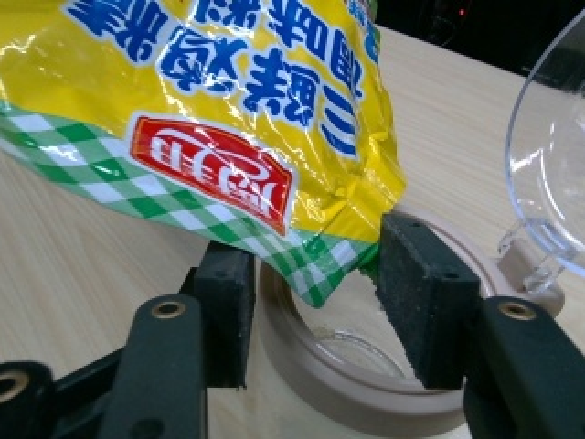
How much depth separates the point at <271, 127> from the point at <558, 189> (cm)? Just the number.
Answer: 4.0
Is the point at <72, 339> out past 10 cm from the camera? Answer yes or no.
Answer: Yes
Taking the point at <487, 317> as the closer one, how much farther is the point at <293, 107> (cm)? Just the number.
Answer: 2.1
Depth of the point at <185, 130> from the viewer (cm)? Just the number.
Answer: 9.7
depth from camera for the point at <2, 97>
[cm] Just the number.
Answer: 8.4
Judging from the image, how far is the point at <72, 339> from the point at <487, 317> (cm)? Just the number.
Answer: 20.3
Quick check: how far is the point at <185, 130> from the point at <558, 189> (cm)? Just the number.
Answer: 11.6
